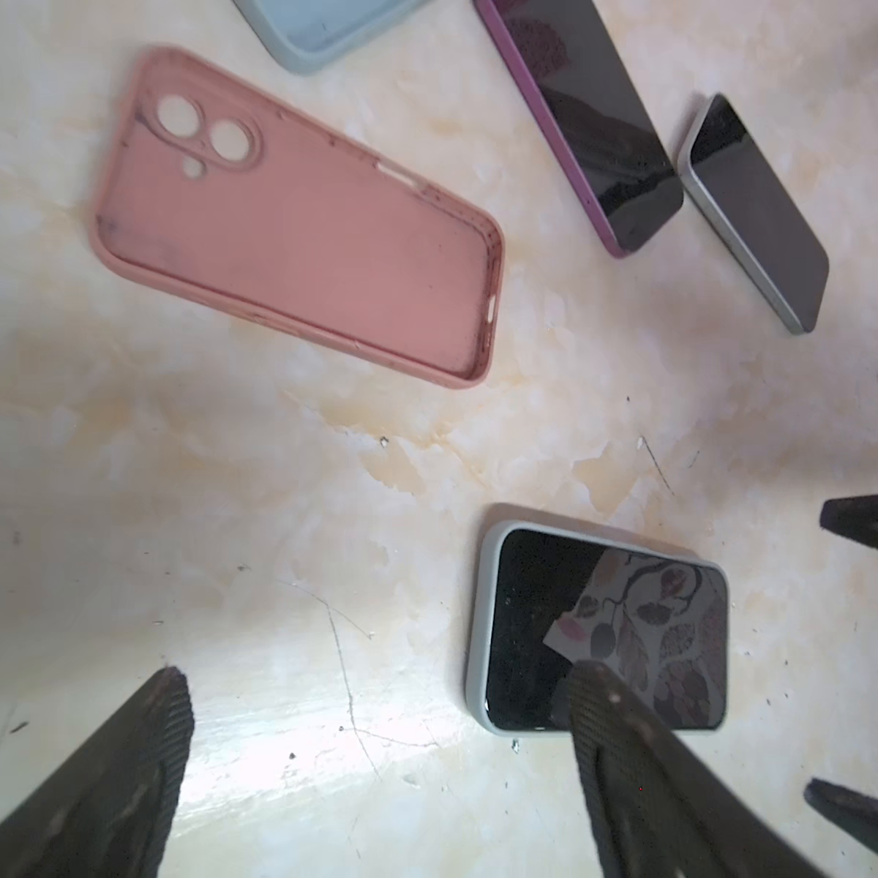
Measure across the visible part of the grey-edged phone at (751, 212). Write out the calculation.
Physical size ~ 14.8 cm
Edge pixels: (693, 124), (818, 312)
Size in the image = sqrt((818 - 693)**2 + (312 - 124)**2) = 226 px
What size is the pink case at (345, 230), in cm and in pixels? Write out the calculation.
Physical size ~ 15.4 cm
Edge pixels: (112, 149), (499, 284)
Size in the image = sqrt((499 - 112)**2 + (284 - 149)**2) = 410 px
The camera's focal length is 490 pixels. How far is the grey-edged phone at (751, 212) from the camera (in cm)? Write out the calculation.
Distance = focal length * physical size / size in the image = 490 * 14.8 / 226 = 32.1 cm
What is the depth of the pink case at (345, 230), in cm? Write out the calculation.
Distance = focal length * physical size / size in the image = 490 * 15.4 / 410 = 18.4 cm
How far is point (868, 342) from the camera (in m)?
0.37
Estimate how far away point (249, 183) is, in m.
0.18
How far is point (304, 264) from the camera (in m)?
0.18
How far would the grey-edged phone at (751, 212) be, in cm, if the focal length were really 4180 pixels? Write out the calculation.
Distance = focal length * physical size / size in the image = 4180 * 14.8 / 226 = 273.7 cm
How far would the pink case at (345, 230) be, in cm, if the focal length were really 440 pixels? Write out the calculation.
Distance = focal length * physical size / size in the image = 440 * 15.4 / 410 = 16.5 cm
